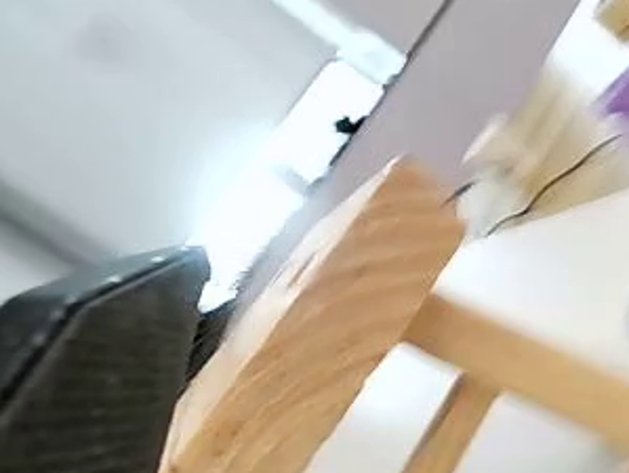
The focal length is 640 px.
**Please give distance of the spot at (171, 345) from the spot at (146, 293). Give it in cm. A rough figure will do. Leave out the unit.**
1

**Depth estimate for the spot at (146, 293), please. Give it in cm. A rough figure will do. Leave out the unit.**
8

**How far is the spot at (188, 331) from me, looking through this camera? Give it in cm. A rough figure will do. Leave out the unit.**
10

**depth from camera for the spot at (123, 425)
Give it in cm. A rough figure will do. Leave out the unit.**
8

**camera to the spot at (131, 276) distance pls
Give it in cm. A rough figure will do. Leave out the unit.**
8

